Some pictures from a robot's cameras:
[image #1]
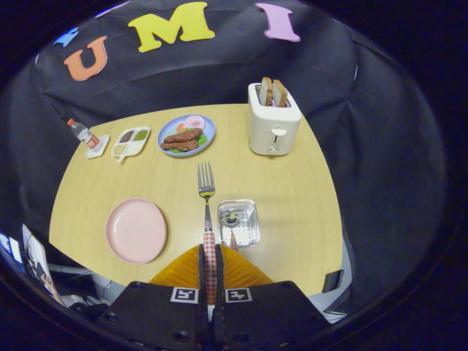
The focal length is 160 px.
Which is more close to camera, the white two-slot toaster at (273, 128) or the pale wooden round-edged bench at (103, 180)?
The white two-slot toaster

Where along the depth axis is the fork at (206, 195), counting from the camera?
0.219 metres

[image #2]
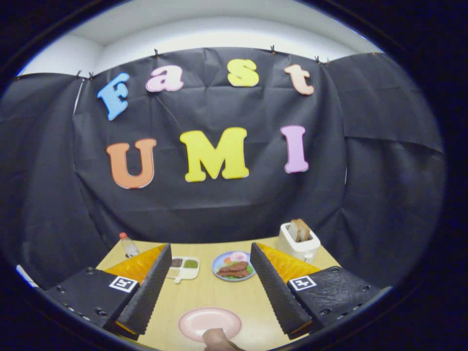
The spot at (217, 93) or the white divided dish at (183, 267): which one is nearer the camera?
The white divided dish at (183, 267)

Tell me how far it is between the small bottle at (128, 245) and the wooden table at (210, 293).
0.402 metres

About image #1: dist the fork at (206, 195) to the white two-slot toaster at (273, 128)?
0.256 metres

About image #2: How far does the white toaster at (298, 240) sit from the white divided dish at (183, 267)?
0.519 metres

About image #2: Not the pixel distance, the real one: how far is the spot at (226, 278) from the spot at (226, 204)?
0.466 metres

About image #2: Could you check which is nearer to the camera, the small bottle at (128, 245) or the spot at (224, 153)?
The small bottle at (128, 245)

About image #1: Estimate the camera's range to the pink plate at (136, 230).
0.354 metres

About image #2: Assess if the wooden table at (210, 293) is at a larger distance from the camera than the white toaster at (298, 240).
No

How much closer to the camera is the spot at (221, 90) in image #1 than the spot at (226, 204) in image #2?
0.215 metres

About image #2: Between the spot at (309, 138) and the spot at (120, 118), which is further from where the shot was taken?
The spot at (309, 138)

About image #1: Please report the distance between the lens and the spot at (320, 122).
0.807 metres

